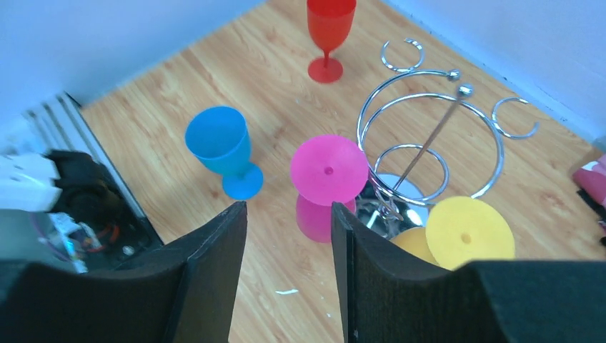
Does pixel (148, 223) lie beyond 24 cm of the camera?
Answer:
yep
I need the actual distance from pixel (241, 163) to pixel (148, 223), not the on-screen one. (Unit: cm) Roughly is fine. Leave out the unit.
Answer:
23
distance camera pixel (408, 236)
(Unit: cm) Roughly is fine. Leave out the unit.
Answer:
36
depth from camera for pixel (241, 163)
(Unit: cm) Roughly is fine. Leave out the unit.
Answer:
44
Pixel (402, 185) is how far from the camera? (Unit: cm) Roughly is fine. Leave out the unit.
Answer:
52
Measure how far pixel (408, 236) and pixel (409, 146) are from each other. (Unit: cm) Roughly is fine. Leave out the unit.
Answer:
26
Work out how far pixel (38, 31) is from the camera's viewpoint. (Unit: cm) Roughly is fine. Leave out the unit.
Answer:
55
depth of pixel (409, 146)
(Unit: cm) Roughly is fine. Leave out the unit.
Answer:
57
